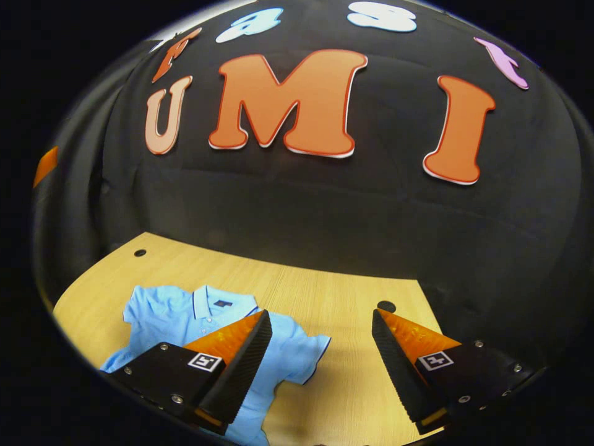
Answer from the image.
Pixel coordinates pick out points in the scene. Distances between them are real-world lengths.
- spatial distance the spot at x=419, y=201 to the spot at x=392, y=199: 6.3 centimetres
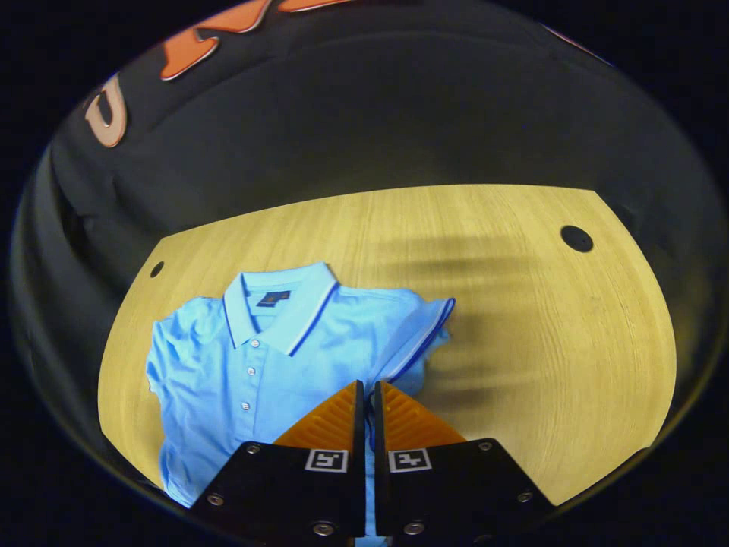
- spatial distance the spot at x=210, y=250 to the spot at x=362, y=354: 38.6 centimetres
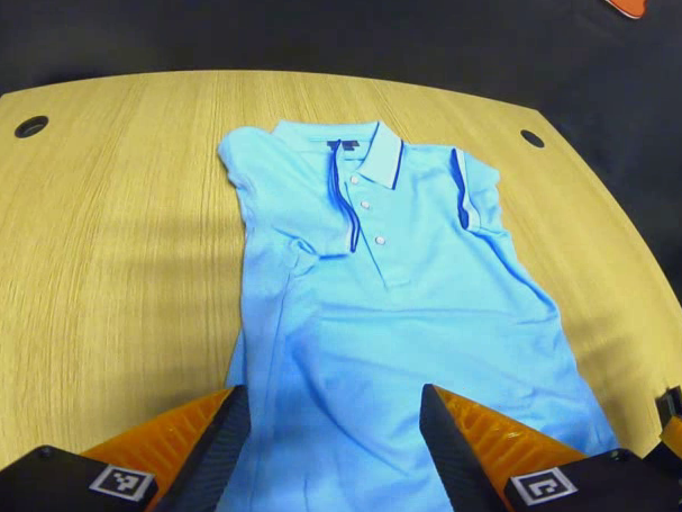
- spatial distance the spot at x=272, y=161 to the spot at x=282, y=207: 6.7 centimetres
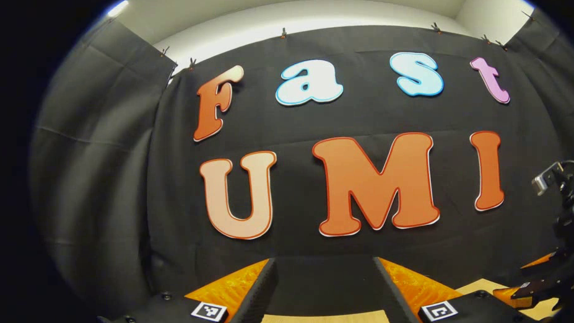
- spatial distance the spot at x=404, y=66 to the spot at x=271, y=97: 52.8 centimetres
